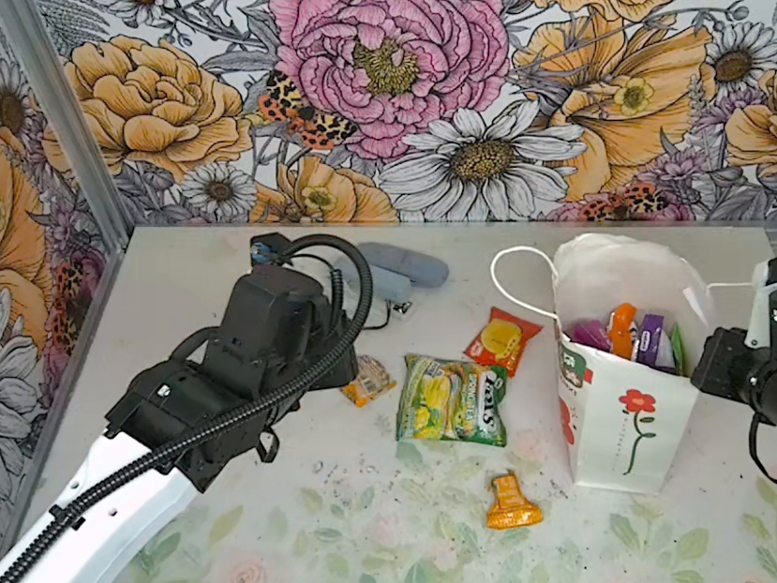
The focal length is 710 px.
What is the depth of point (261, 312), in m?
0.505
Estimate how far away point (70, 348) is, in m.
1.109
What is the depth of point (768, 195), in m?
1.245
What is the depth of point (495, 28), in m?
0.994
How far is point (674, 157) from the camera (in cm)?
118.0
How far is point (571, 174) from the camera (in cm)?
119.0
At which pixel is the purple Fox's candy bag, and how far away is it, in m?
(648, 336), 0.857 m
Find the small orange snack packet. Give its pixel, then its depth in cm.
(511, 510), 90.0 cm
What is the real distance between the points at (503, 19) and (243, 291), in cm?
64.5
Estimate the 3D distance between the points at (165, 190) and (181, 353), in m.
0.751
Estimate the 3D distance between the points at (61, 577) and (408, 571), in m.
0.513
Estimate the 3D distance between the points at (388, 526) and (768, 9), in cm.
86.1
